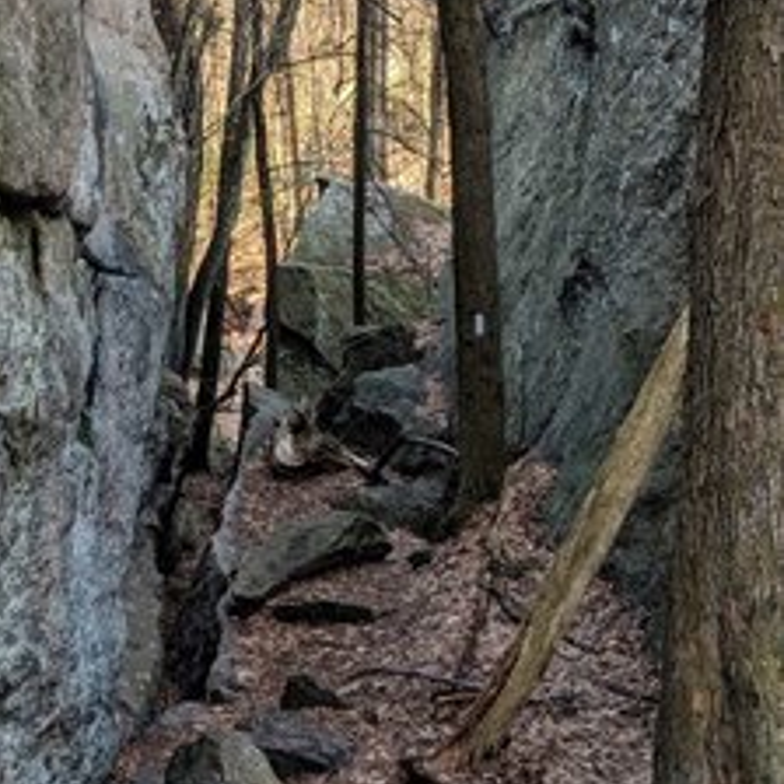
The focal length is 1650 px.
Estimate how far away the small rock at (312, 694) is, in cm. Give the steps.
Edges: (280, 706), (346, 705)
Actual size ≈ 35.6 cm
Size in the image = √((346 - 280)² + (706 - 705)²) = 66 px
Depth = focal length × actual size / size in the image = 1650 × 35.6 / 66 = 890.0 cm
